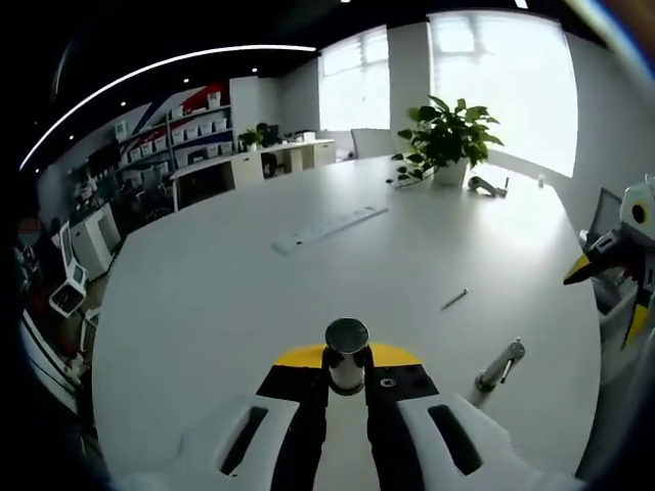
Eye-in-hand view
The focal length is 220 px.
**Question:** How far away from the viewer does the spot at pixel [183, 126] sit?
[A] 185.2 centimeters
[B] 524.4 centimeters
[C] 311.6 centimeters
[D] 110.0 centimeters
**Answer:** [C]

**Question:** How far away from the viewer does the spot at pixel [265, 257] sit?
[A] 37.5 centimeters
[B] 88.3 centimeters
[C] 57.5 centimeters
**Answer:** [A]

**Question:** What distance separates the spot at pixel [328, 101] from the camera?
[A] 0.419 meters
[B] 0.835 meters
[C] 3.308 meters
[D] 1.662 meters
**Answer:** [C]

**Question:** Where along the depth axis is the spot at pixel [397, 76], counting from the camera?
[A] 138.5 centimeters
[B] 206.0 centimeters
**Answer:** [B]

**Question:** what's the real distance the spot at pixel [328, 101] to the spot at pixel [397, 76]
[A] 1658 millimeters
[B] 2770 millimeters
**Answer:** [A]

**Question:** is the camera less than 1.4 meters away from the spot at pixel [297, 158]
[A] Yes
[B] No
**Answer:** [B]

